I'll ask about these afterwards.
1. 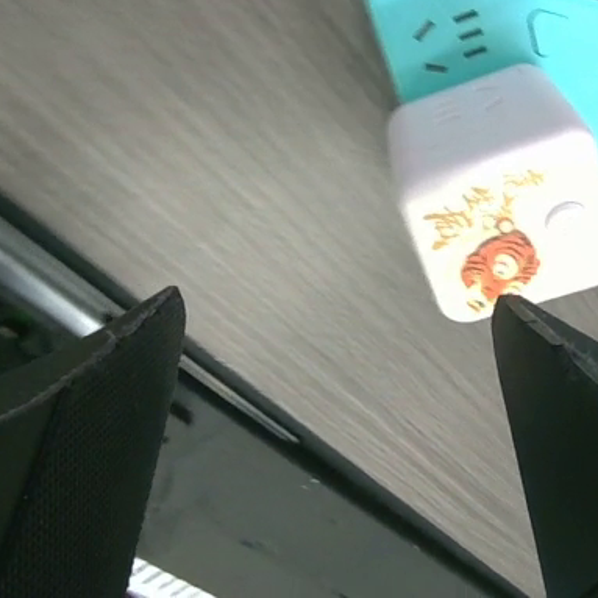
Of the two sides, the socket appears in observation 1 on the right.
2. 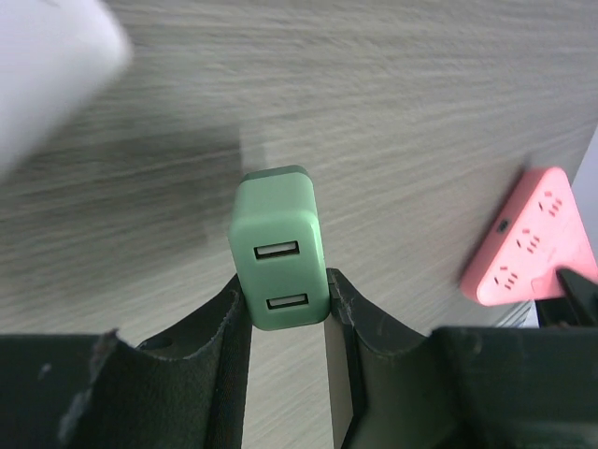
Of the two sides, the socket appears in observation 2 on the right.
